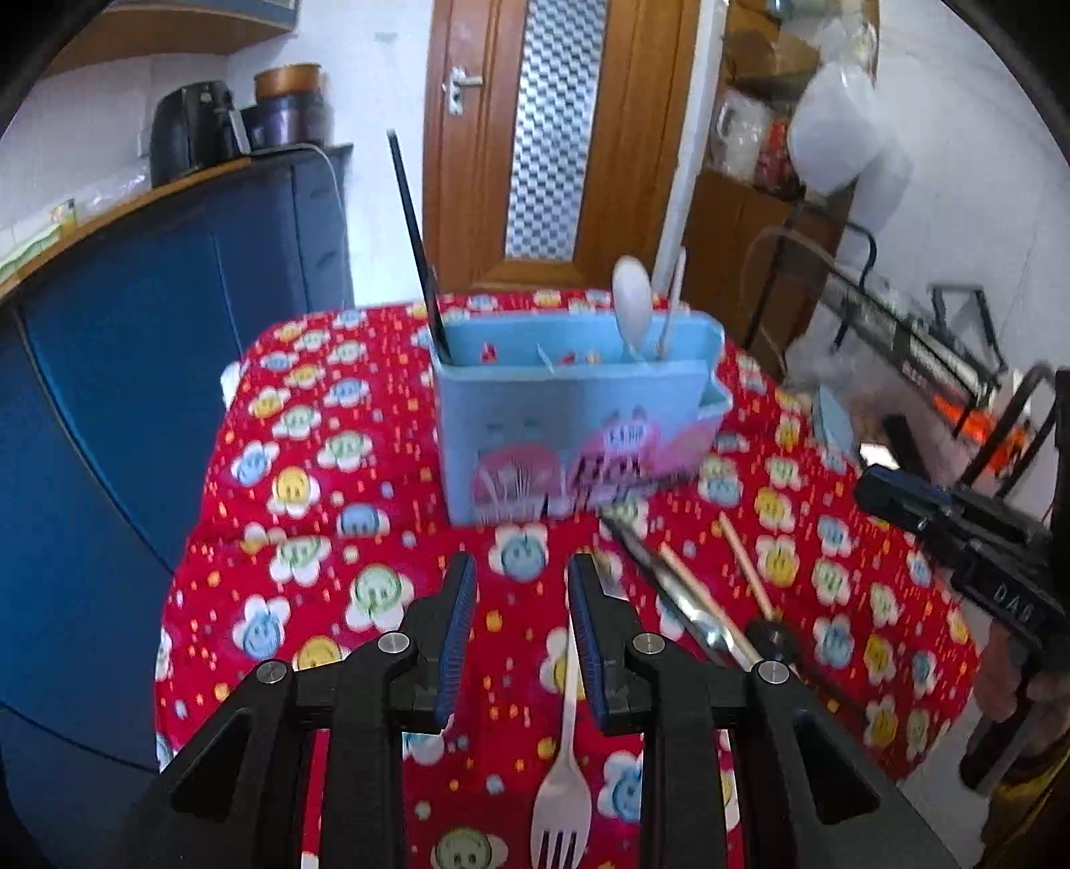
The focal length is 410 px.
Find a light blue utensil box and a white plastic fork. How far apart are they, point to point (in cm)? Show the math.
Light blue utensil box: at (540, 432), depth: about 21.0 cm
White plastic fork: at (562, 801), depth: about 13.7 cm
Gap in the image plane: about 16.6 cm
Depth gap = 21.0 - 13.7 = 7.3 cm
Total distance = sqrt(gap in the image plane^2 + depth gap^2) = sqrt(16.6^2 + 7.3^2) = 18.1 cm
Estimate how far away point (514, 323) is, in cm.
23.1
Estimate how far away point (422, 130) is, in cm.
101.9
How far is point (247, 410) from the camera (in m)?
0.30
